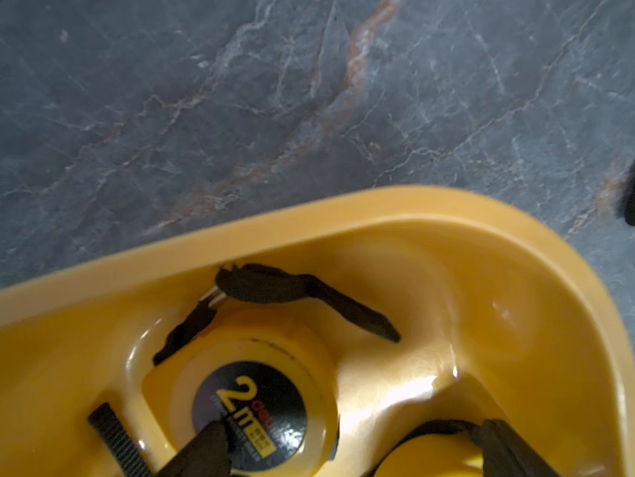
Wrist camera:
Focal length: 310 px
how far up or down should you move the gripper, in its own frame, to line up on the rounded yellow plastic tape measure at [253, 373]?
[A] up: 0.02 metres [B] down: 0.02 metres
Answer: [A] up: 0.02 metres
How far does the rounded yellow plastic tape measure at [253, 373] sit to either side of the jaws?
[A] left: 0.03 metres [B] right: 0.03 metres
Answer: [A] left: 0.03 metres
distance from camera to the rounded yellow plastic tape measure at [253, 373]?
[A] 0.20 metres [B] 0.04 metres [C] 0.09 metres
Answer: [C] 0.09 metres
